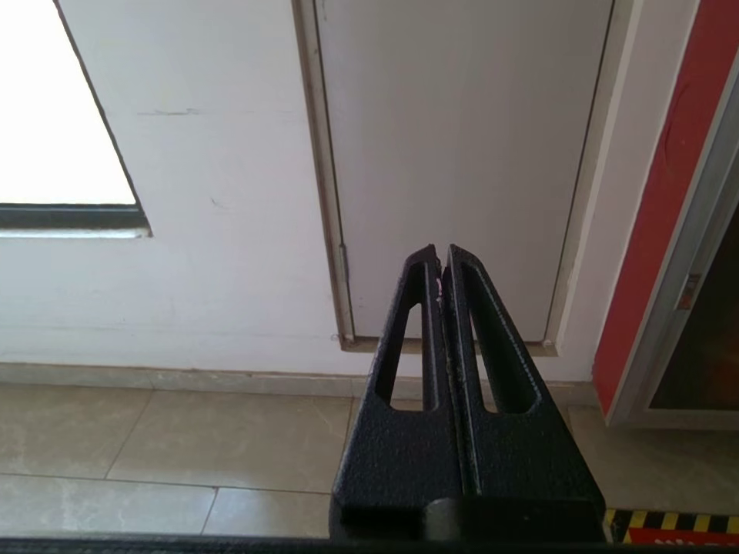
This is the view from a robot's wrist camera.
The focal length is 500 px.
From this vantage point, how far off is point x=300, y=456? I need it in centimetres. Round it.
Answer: Roughly 135 centimetres
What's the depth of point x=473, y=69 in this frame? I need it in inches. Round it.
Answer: Roughly 36 inches
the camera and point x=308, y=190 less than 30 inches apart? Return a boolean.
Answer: False
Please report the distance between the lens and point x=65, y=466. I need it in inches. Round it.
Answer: Roughly 56 inches
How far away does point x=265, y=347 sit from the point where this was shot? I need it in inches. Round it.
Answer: Roughly 56 inches
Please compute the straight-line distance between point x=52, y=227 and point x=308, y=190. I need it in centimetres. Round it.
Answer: Roughly 70 centimetres
